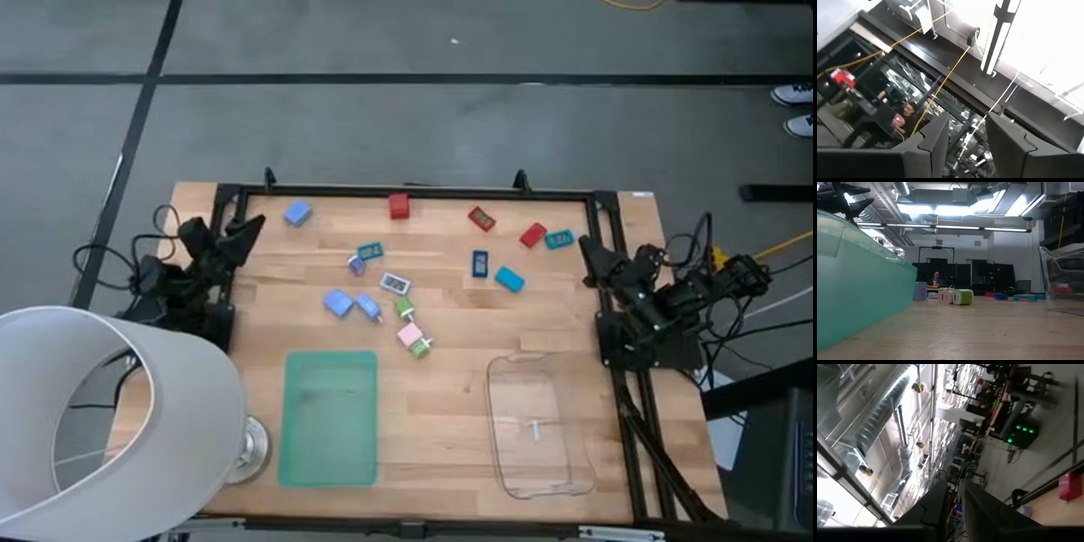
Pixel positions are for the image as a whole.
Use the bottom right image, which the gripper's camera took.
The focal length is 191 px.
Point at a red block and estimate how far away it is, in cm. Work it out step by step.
Position in the image: (1070, 486)
Edge pixels: (1070, 472), (1070, 501)
Size in pixels = 501 - 472 = 29 px
Real size ~ 6.9 cm
Depth = focal length * real size / size in pixels = 191 * 6.9 / 29 = 45.4 cm
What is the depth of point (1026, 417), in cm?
370.8
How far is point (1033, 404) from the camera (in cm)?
348.2
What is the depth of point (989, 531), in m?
0.065
